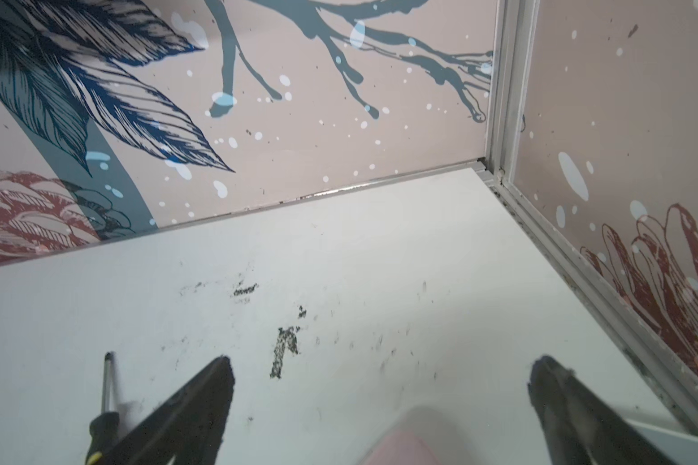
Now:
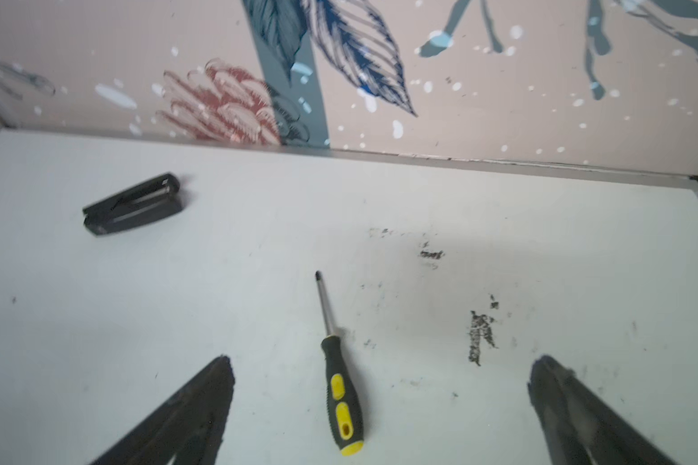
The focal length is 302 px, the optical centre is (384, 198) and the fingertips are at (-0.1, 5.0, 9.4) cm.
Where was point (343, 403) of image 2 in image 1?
out of view
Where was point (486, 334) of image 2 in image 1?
[290, 345]
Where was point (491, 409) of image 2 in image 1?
[287, 417]
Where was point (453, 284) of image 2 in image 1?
[263, 310]
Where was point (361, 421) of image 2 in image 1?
out of view
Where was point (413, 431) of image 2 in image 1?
out of view
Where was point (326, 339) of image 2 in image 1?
[97, 419]
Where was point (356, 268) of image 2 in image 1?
[158, 332]
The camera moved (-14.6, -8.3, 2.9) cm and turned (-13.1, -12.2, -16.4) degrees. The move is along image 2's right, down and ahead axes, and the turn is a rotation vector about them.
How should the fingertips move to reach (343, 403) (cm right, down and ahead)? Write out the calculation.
Match in image 1: out of view, so can't triangulate
Depth ≈ 23.7 cm
Right of the camera ≈ -3.2 cm
Down from the camera ≈ 15.1 cm
From the fingertips = (right, down, depth) - fingertips = (-3.2, 15.1, 23.7) - (-0.1, 5.0, 9.4) = (-3.1, 10.1, 14.3) cm
Would the fingertips close on that exact spot? no
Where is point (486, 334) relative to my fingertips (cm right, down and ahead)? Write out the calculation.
Match in image 1: (290, 345)
Lens distortion: small
Without the rotation = (290, 345) rotated by (13.1, 12.2, 16.4) degrees = (337, 243)
Shift in x = 337 - 486 = -149 px
Pixels from centre = 337 - 384 = -47 px
Depth = (focal length × move right - pixels from centre × move ahead) / shift = (302 × (-14.6) - (-47) × 2.9) / (-149) = (-4409.2 - (-136.3)) / (-149) = -4272.9 / (-149) = 28.7 cm
Right of the camera ≈ 9.7 cm
Down from the camera ≈ 12.2 cm
From the fingertips = (right, down, depth) - fingertips = (9.7, 12.2, 28.7) - (-0.1, 5.0, 9.4) = (9.8, 7.2, 19.3) cm
Would the fingertips close on that exact spot? no
